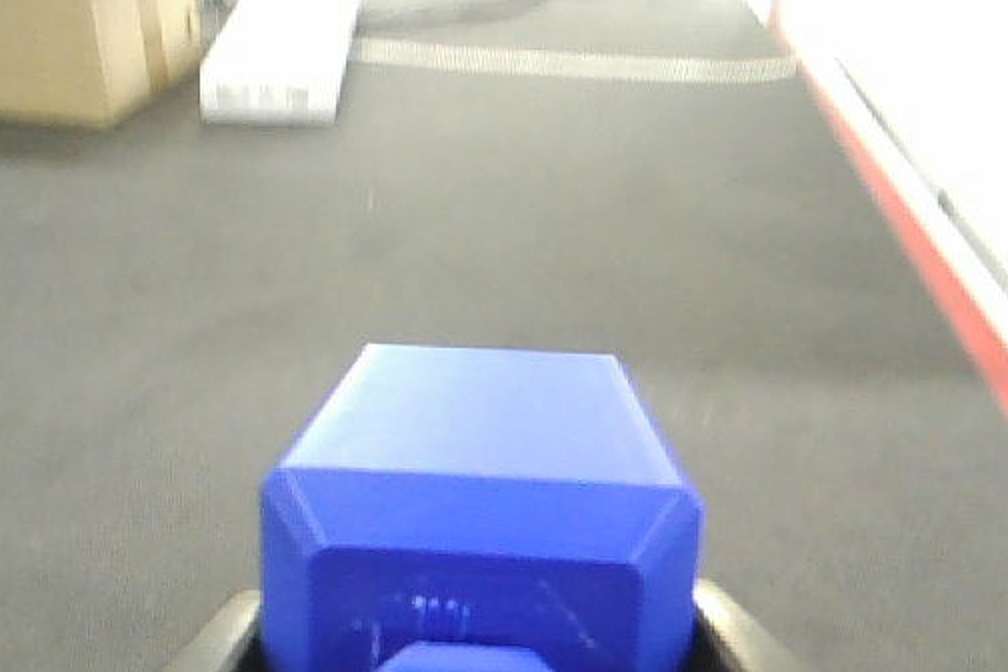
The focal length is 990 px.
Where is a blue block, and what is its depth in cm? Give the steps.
Location: (477, 495)
Edges: (261, 606), (695, 631)
Span in pixels = sqrt((695 - 261)^2 + (631 - 606)^2) = 435 px
Actual span ≈ 4.8 cm
Depth = focal length * actual span / span in pixels = 990 * 4.8 / 435 = 10.9 cm
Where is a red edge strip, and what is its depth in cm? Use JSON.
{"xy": [975, 313], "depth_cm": 73.1}
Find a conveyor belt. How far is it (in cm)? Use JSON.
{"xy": [65, 347], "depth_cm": 65.1}
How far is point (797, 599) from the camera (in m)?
0.472
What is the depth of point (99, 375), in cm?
62.4
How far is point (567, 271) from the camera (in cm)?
77.3
